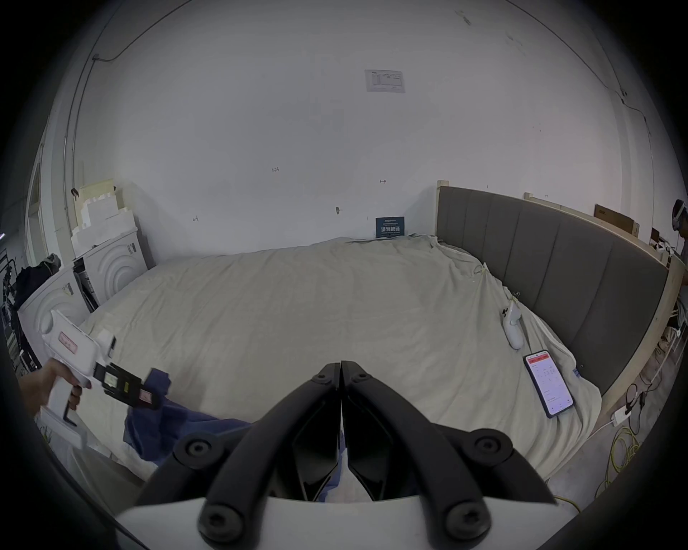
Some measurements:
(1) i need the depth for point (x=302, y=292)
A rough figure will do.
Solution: 0.65 metres
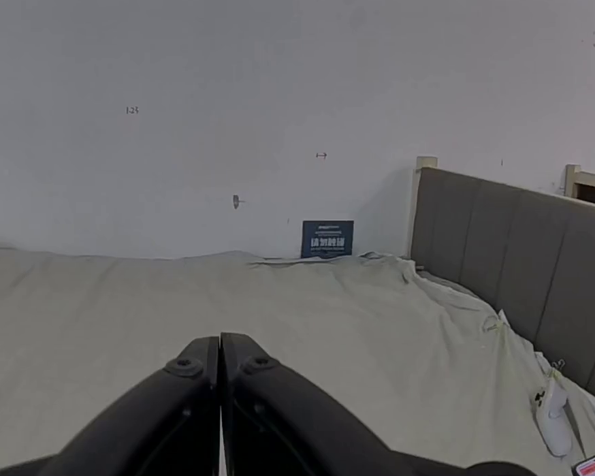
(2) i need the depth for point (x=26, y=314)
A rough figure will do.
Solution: 0.67 metres
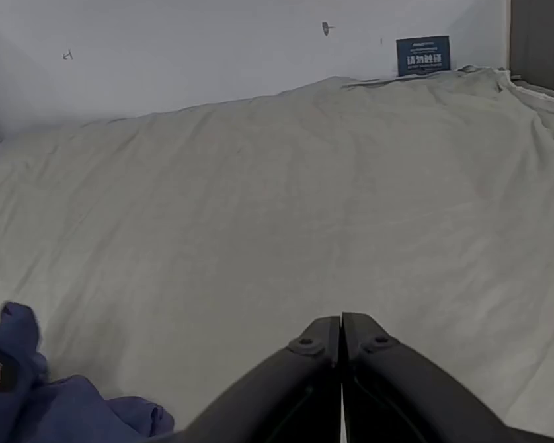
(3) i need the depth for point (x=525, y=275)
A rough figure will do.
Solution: 0.38 metres
